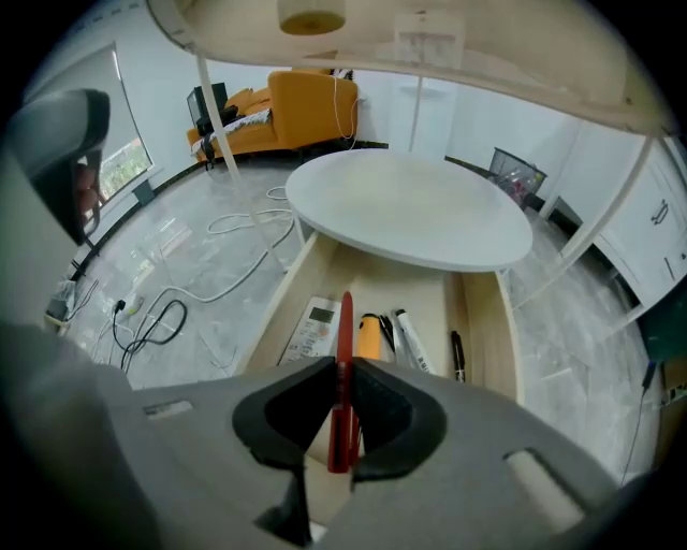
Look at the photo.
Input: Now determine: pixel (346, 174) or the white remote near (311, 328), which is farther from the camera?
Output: pixel (346, 174)
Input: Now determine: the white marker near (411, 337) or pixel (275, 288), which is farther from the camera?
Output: pixel (275, 288)
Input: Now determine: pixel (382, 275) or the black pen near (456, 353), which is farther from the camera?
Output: pixel (382, 275)
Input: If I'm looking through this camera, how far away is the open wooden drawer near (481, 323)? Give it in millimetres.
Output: 160
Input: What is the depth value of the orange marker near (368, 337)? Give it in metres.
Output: 0.165
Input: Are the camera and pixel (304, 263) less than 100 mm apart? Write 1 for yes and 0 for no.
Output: 0
